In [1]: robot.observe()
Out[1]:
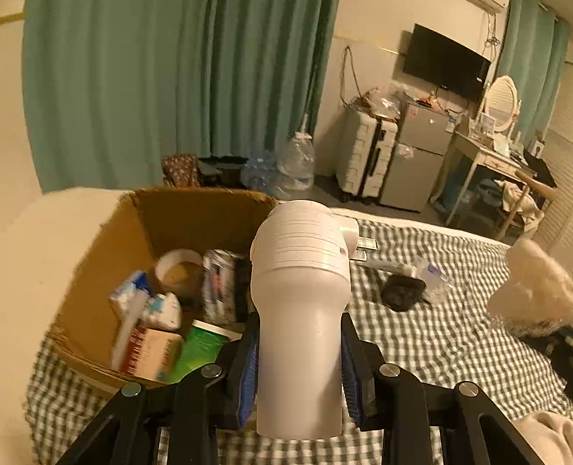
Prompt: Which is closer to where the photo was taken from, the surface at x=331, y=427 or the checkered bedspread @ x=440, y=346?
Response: The surface at x=331, y=427

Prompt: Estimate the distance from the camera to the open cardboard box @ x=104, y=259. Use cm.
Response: 28.1 cm

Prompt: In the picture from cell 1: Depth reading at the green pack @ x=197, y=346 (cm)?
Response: 25.9 cm

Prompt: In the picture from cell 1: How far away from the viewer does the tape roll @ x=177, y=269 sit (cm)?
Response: 42.4 cm

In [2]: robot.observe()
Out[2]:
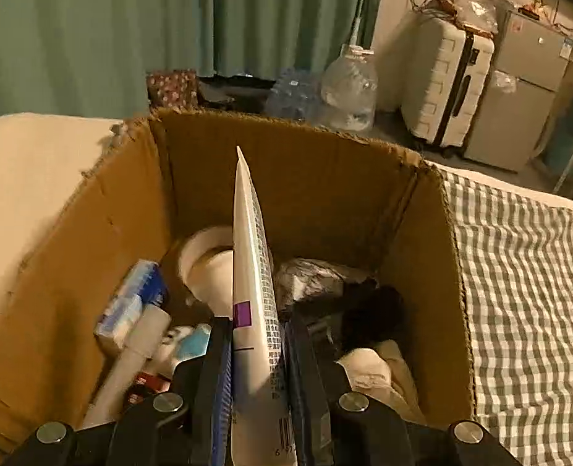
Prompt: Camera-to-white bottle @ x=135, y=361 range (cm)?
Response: 23.1 cm

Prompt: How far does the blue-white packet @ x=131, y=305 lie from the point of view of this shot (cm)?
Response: 24.8 cm

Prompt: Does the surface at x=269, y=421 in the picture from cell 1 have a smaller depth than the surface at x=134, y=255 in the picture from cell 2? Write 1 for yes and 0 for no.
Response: 1

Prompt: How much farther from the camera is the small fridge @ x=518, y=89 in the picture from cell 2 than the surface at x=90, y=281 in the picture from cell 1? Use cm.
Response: 116.3 cm

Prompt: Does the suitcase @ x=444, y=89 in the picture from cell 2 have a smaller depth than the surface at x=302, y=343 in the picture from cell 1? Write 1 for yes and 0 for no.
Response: 0

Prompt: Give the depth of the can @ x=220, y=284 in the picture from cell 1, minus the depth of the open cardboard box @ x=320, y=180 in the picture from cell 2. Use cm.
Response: 4.6 cm

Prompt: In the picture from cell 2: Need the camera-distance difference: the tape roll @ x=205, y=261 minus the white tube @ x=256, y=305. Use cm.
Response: 20.0 cm

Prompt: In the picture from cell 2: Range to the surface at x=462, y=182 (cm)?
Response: 45.8 cm

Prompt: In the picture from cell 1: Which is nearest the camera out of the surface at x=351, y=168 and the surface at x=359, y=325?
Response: The surface at x=359, y=325

